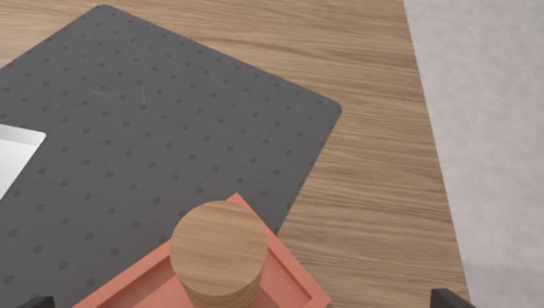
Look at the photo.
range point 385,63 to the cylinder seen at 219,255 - 272 millimeters
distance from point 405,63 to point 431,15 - 1653 millimeters
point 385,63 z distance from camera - 329 millimeters
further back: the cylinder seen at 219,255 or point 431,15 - point 431,15
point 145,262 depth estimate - 194 millimeters
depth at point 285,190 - 240 millimeters
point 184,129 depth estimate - 262 millimeters
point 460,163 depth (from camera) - 1197 millimeters
